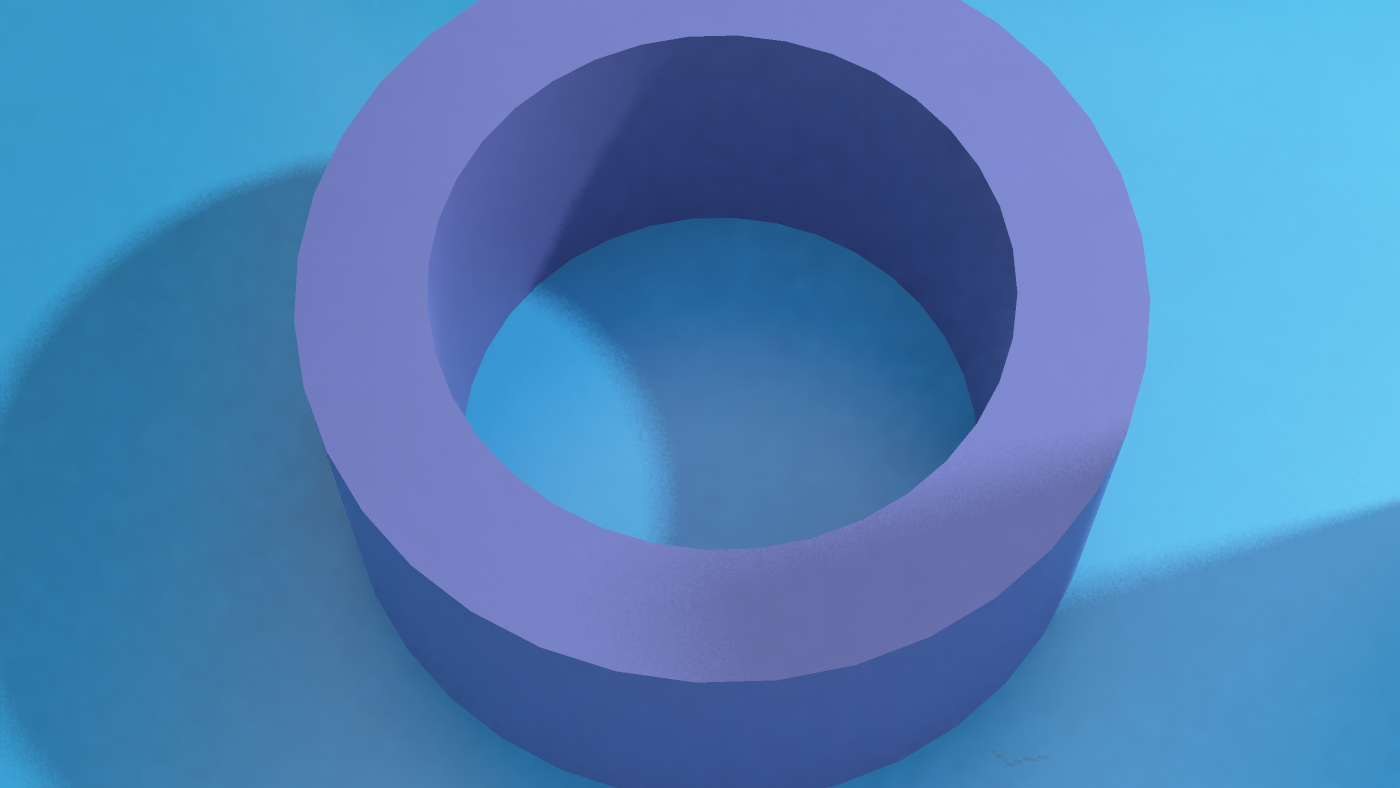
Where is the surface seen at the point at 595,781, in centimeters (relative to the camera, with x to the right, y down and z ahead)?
(-1.4, 5.3, 31.9)

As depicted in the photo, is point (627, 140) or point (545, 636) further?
point (627, 140)

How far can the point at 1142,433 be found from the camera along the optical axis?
34.3 cm

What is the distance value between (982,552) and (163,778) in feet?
0.391

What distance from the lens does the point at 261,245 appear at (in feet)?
1.172

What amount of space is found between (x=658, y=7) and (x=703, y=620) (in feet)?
0.295

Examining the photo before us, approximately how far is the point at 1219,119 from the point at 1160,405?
52mm

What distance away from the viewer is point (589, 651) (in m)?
0.277

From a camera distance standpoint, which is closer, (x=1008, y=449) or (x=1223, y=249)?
(x=1008, y=449)

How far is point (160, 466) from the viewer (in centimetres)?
34.1

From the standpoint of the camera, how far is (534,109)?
1.034 feet

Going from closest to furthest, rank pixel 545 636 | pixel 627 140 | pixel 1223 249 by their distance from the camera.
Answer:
pixel 545 636 < pixel 627 140 < pixel 1223 249

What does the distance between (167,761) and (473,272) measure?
0.262 ft

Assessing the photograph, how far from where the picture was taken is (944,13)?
31.8 cm

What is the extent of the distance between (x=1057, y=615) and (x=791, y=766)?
0.048m

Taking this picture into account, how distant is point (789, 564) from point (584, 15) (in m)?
0.085

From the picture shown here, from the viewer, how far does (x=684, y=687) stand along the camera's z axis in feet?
0.909

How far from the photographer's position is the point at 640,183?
0.347m

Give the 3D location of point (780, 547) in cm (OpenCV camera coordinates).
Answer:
(1.0, 1.9, 28.3)

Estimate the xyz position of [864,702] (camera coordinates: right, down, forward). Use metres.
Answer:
(0.021, 0.039, 0.290)

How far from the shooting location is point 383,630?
0.329 m

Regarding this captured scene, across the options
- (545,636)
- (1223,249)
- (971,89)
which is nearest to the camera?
(545,636)

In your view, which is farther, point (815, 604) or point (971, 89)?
point (971, 89)
